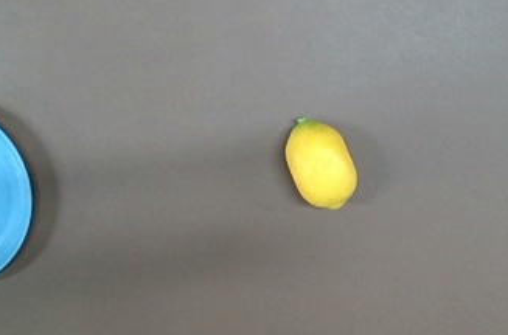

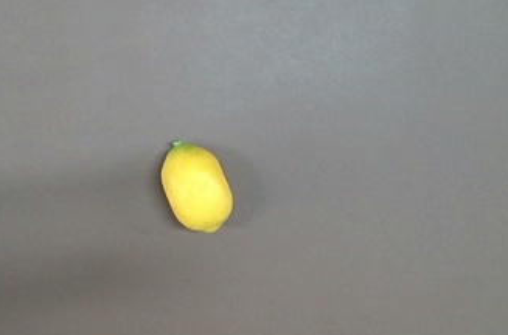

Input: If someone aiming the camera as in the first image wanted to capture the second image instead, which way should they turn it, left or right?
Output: right
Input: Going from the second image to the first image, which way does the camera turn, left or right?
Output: left
